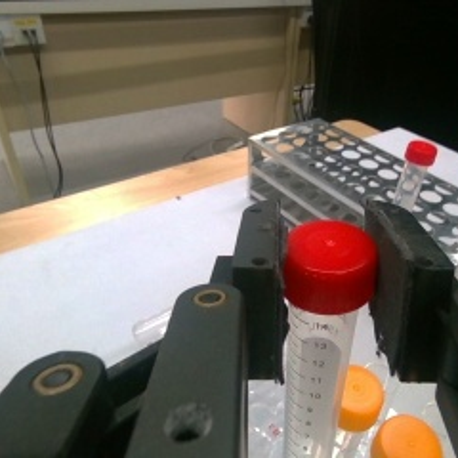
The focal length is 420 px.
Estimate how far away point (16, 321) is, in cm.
30.7
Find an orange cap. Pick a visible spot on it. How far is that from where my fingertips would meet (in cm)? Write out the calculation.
Where the fingertips would meet: at (317, 236), depth ≈ 11.2 cm
Orange cap: at (405, 437), depth ≈ 13.1 cm
Forward = object depth − fingertip depth = 13.1 − 11.2 = 1.9 cm
Right of the fingertips ≈ 3.0 cm
Down from the fingertips ≈ 6.5 cm
Distance = √(forward² + right² + down²) = √(1.9² + 3.0² + 6.5²) = 7.4 cm
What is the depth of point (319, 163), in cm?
39.2
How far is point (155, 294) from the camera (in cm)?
33.9
